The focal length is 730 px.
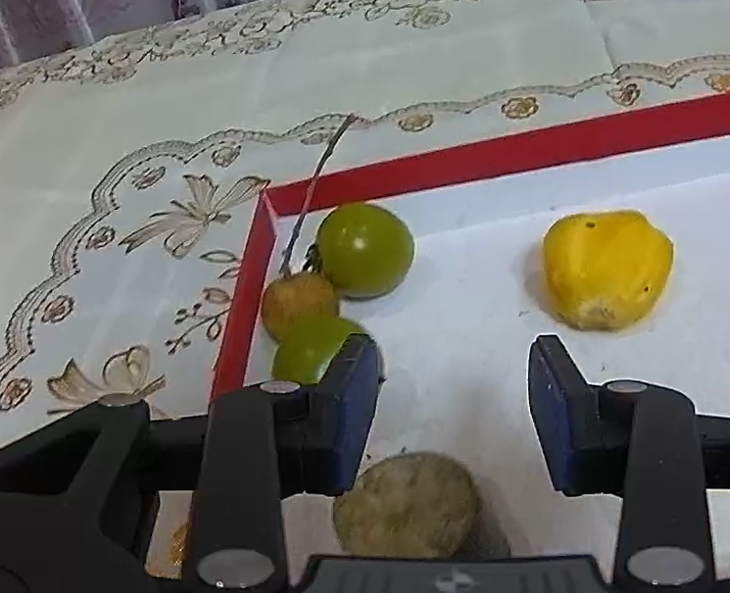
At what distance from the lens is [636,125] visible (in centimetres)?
26.2

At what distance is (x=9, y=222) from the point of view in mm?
399

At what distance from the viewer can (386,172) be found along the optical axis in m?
0.281

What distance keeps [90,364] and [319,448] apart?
0.218m

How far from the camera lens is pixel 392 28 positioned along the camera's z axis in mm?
463

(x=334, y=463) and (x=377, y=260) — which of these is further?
(x=377, y=260)

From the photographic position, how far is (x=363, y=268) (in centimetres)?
25.7

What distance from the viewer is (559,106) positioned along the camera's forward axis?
338 mm

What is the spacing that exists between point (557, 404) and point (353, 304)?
0.546 ft

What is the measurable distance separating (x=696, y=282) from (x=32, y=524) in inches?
8.72

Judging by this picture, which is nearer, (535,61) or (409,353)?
(409,353)

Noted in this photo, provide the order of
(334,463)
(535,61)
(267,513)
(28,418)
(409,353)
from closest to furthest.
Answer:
(267,513), (334,463), (409,353), (28,418), (535,61)

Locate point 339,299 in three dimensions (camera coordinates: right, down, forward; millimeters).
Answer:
(-9, 1, 256)

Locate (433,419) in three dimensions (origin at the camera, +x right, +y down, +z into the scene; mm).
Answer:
(20, 38, 225)

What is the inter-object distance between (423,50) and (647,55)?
136 millimetres

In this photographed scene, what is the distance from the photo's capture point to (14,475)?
3.29 inches

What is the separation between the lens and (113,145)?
0.439 metres

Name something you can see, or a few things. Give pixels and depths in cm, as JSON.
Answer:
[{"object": "tray", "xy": [239, 300], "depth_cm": 24.6}, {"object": "dark stub", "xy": [408, 506], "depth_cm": 17.1}]
